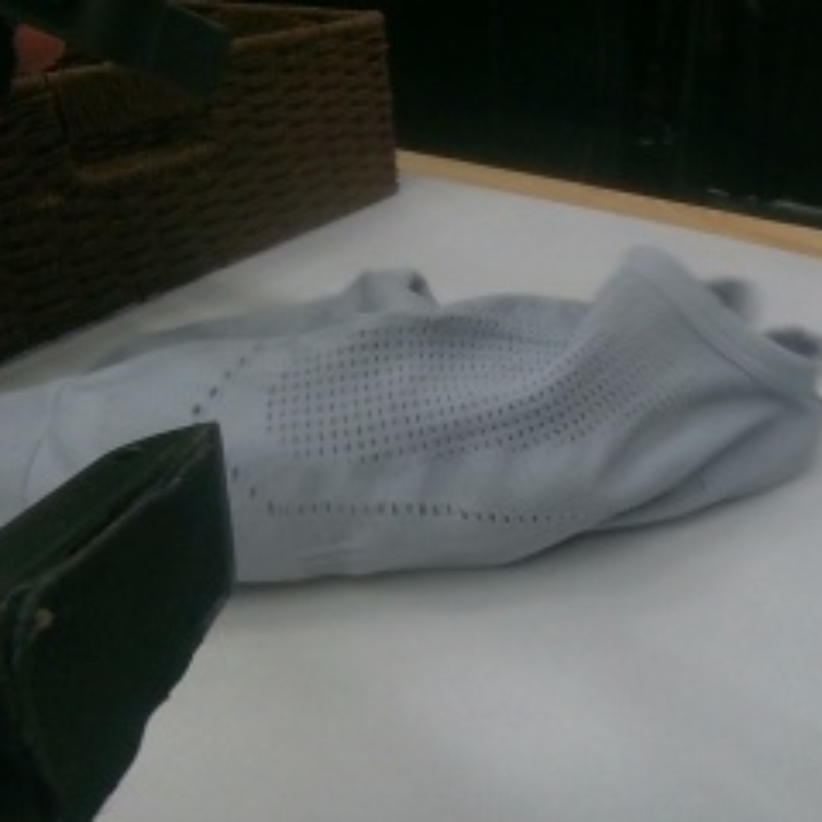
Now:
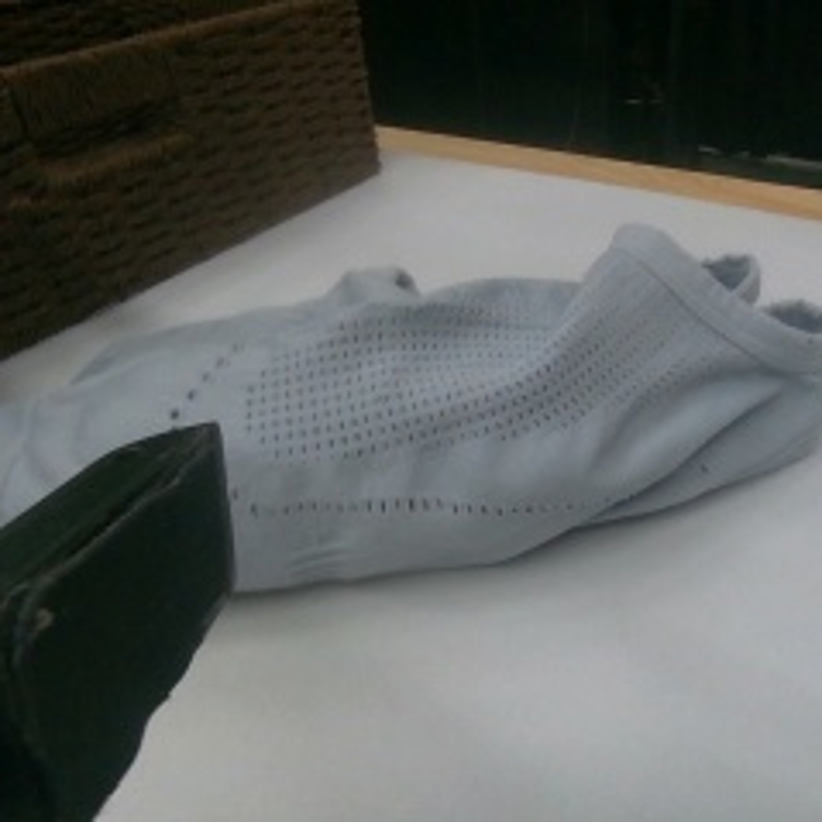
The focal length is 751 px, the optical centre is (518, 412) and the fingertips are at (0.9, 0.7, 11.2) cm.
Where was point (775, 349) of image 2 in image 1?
[774, 372]
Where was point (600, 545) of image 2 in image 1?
[601, 551]
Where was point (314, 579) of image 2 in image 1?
[322, 574]
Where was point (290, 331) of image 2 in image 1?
[311, 335]
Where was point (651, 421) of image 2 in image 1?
[656, 437]
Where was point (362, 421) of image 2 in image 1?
[379, 426]
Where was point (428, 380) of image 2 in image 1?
[443, 389]
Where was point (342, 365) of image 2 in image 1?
[361, 371]
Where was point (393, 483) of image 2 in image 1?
[406, 487]
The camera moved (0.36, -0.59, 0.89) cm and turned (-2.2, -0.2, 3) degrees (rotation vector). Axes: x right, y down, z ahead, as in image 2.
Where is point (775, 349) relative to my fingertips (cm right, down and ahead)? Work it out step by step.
Match in image 1: (774, 372)
Lens distortion: small, but the parallax is too slight for a reliable depth
Depth ≈ 24.1 cm
Right of the camera = (x - centre x) × depth / focal length = (775 - 518) × 24.1 / 751 = 8.2 cm
Down from the camera = (y - centre y) × depth / focal length = (349 - 412) × 24.1 / 751 = -2.0 cm
Offset = (right, down, depth) - fingertips = (8.2, -2.0, 24.1) - (0.9, 0.7, 11.2) = (7.3, -2.7, 12.9) cm
Is that point where the fingertips would close? no
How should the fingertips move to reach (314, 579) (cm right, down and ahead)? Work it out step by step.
Match in image 1: (322, 574)
Lens distortion: small
With the camera's turn undone = (322, 574) rotated by (2.2, 0.2, -3) degrees = (334, 554)
Disparity in y = 554 - 579 = -25 px
Pixels from centre = 554 - 412 = 142 px
Depth = (focal length × move down - pixels from centre × move ahead) / disparity = (751 × (-0.59) - 142 × 0.89) / (-25) = (-443.09 - 126.38) / (-25) = -569.47 / (-25) = 22.8 cm
Right of the camera = (x - centre x) × depth / focal length = (314 - 518) × 22.8 / 751 = -6.2 cm
Down from the camera = (y - centre y) × depth / focal length = (579 - 412) × 22.8 / 751 = 5.1 cm
Offset = (right, down, depth) - fingertips = (-6.2, 5.1, 22.8) - (0.9, 0.7, 11.2) = (-7.1, 4.4, 11.6) cm
Is that point where the fingertips would close? no
